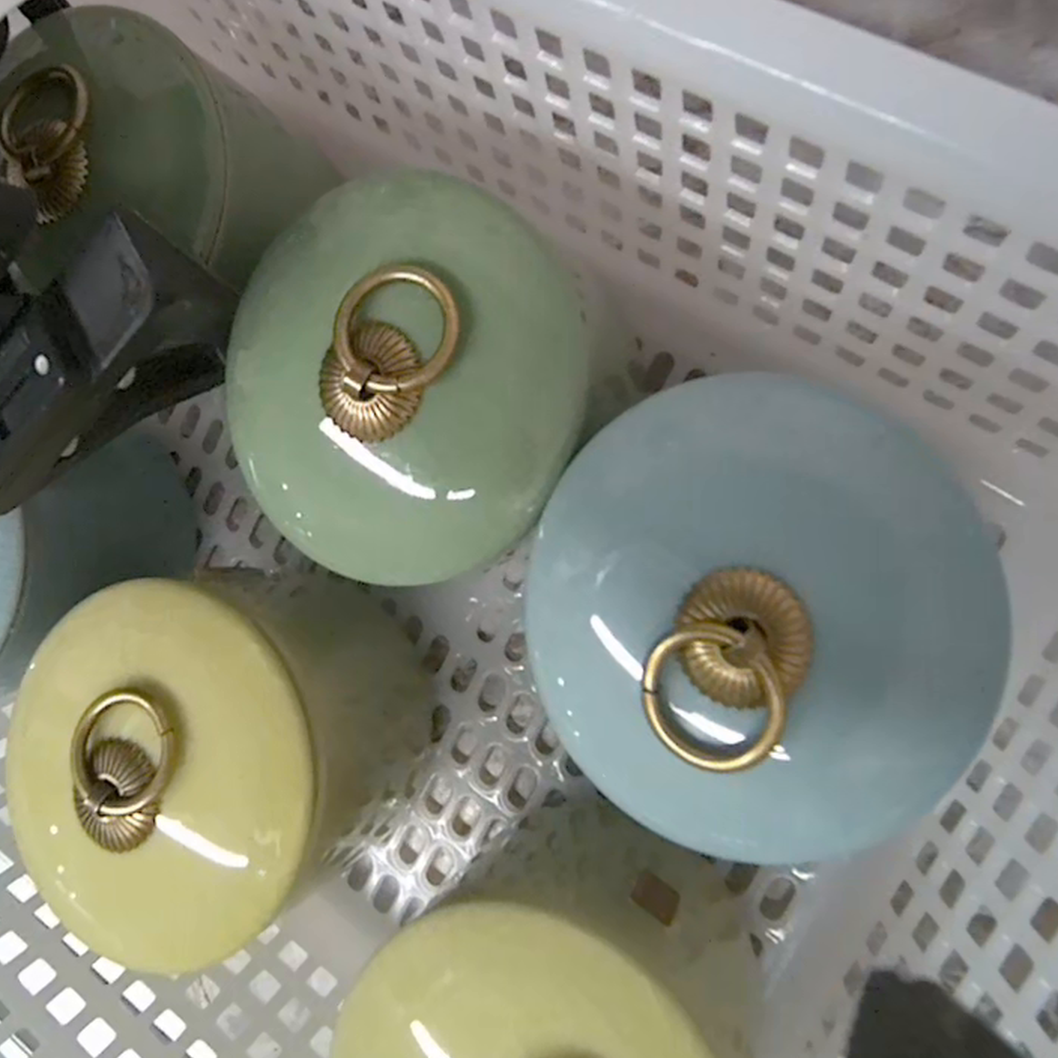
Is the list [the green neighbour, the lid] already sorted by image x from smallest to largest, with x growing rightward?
no
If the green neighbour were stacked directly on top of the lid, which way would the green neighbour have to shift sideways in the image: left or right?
left
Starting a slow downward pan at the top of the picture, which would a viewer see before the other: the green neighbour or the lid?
the lid
